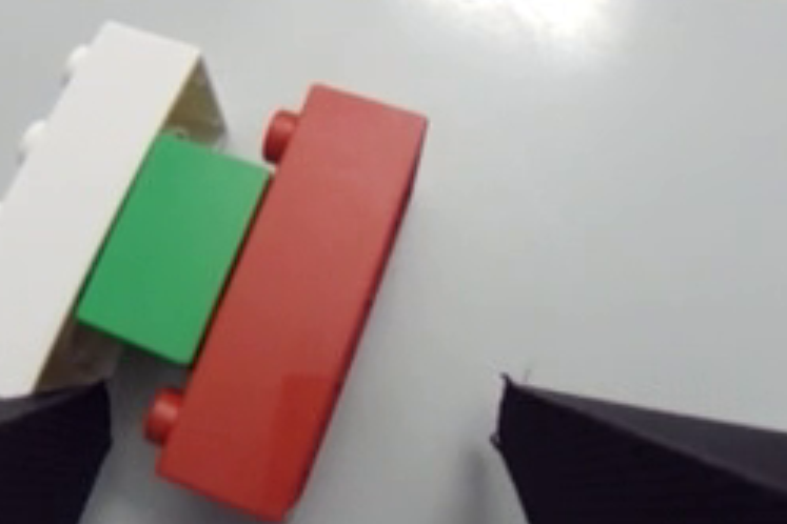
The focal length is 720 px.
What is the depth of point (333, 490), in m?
0.121
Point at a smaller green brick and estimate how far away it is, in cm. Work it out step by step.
Location: (194, 194)
Opposite edges: (131, 341), (211, 152)
Span in pixels = √((211 − 131)² + (341 − 152)²) = 205 px
Real span ≈ 3.0 cm
Distance from the camera = focal length × real span / span in pixels = 720 × 3.0 / 205 = 10.5 cm
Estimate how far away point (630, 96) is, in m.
0.141
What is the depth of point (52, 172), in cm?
10.9
